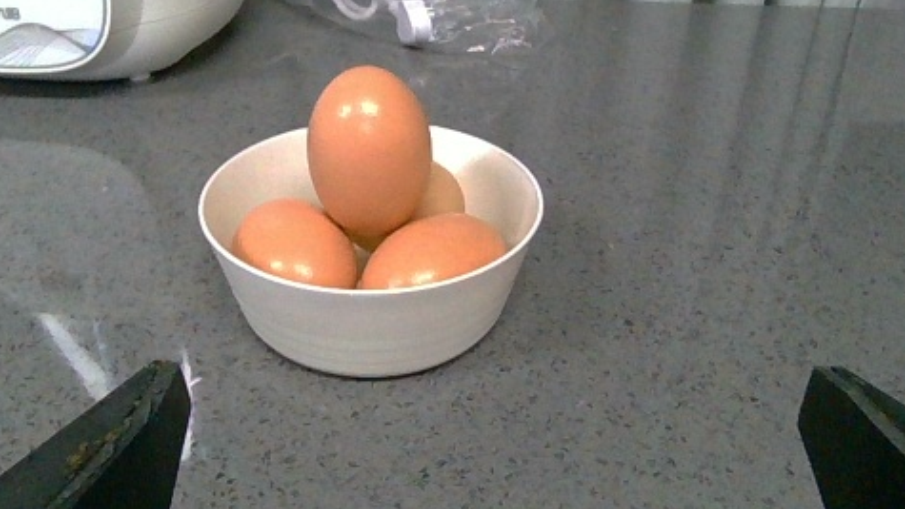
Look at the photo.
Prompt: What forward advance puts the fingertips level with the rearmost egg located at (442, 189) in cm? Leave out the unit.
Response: 17.8

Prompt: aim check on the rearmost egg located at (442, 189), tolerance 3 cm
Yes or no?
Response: no

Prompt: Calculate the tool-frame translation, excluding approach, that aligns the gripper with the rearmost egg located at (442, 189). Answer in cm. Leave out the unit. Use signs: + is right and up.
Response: [0.1, -6.6]

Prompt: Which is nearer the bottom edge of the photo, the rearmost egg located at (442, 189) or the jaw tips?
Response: the jaw tips

